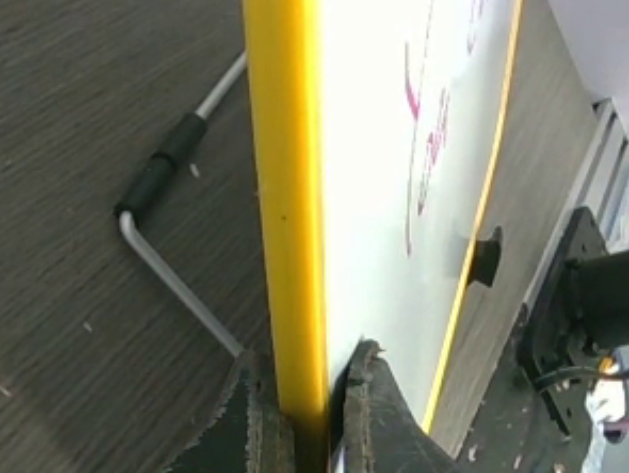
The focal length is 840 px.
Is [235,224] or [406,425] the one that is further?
[235,224]

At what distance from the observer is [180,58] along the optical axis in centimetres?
32.2

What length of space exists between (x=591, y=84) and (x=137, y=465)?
653mm

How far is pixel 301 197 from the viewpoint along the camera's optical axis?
9.4cm

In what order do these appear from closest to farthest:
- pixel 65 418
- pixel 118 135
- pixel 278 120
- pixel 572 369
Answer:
pixel 278 120, pixel 65 418, pixel 118 135, pixel 572 369

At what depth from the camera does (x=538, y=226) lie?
1.884ft

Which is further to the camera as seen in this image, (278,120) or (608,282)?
(608,282)

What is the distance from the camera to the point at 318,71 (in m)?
0.09

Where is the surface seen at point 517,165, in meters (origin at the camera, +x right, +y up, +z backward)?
(0.138, 0.048, -0.571)

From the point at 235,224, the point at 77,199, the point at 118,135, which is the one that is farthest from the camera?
the point at 235,224

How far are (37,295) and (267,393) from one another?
145 mm

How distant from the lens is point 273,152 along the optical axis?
91 millimetres

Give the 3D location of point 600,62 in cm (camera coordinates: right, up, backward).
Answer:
(26.4, 16.0, -77.4)

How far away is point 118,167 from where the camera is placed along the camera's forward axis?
282 millimetres

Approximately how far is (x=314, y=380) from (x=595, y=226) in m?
0.57

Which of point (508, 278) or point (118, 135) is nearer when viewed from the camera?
point (118, 135)

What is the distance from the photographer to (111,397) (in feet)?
0.83

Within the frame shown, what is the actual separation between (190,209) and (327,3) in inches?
8.74

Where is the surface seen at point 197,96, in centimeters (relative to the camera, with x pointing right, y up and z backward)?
(-4.5, 5.3, -32.4)

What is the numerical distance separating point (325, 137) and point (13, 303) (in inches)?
6.65

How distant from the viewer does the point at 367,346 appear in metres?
0.14

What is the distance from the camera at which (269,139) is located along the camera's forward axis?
9.1 cm

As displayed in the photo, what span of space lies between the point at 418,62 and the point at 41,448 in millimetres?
153
